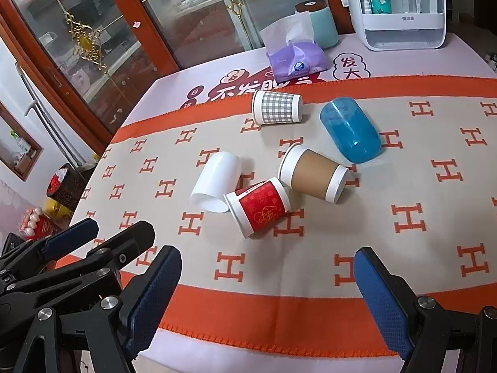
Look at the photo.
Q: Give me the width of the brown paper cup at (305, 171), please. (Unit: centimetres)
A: 5.9 cm
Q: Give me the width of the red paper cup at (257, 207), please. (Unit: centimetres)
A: 8.0 cm
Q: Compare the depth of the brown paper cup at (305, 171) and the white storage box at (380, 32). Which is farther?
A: the white storage box
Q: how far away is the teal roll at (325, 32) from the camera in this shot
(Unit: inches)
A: 23.6 in
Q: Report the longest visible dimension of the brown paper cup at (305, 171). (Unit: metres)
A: 0.093 m
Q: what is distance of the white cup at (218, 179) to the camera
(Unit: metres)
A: 0.400 m
